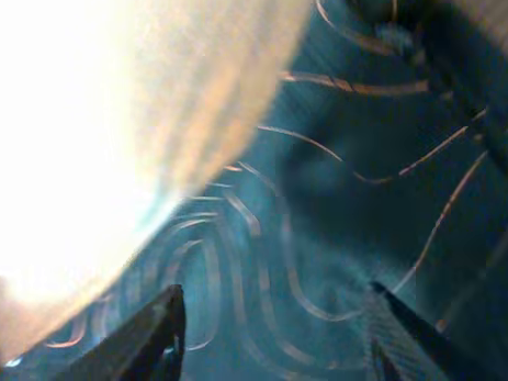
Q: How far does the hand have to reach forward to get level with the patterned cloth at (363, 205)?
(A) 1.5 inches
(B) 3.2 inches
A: A
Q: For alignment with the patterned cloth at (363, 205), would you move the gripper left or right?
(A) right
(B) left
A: A
